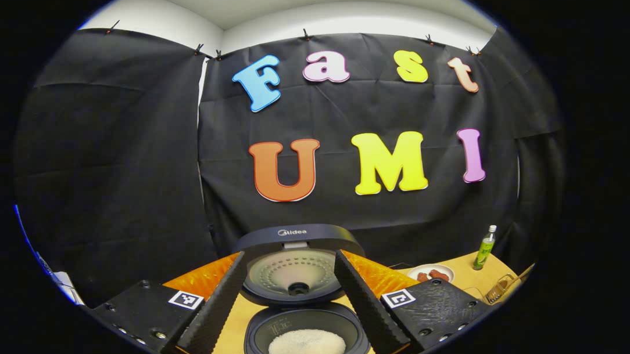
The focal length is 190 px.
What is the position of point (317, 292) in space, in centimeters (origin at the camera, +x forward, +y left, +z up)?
(29.7, -1.2, -25.6)

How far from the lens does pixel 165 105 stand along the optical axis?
22.49 inches

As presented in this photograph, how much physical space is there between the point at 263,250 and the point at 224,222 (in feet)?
2.51

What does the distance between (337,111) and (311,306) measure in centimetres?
83.9

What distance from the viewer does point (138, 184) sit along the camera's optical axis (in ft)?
1.57

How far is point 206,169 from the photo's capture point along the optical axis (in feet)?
2.63

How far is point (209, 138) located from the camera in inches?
31.58

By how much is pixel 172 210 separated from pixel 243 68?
91.0cm

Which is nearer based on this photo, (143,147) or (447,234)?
(143,147)

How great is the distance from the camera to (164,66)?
49.3 centimetres

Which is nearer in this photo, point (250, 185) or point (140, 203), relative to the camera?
point (140, 203)

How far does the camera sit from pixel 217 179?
2.668 feet

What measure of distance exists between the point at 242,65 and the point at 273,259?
1.07 metres

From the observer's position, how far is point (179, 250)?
62.7 cm

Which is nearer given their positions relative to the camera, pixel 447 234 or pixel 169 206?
pixel 169 206

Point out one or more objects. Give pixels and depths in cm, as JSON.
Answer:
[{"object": "rice cooker", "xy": [297, 288], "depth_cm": 27.6}]

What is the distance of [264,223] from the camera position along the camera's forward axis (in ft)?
2.68

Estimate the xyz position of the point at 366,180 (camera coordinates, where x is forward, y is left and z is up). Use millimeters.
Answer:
(796, -228, -16)
